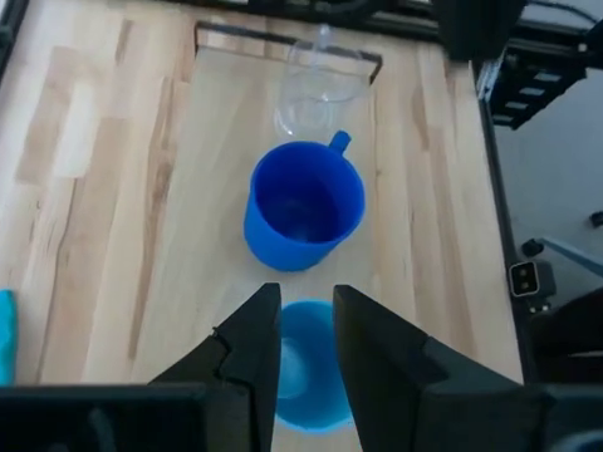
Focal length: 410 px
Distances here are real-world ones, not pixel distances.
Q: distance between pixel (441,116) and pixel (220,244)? 0.480 m
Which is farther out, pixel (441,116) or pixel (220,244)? pixel (441,116)
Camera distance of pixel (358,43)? 0.711 m
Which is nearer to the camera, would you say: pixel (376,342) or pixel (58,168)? pixel (376,342)
